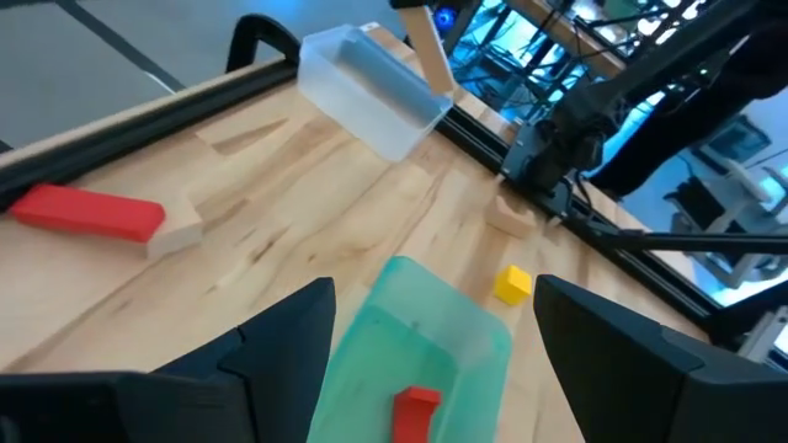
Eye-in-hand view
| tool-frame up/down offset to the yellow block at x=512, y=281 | Down by 15.3 cm. |
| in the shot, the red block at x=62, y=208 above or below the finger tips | Above. |
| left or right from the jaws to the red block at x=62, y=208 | Left. |
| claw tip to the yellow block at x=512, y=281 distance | 35.6 cm. |
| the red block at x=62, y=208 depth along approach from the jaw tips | 16.7 cm. |
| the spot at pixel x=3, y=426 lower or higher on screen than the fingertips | Lower. |
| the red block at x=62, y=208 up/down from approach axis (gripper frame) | Down by 2.8 cm. |
